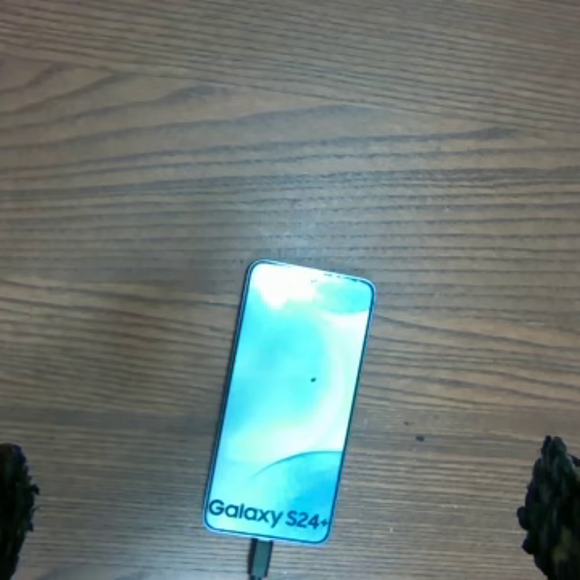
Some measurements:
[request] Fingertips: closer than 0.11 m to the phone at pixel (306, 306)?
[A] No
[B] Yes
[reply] A
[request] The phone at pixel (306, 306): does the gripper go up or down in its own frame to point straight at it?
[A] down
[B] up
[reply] A
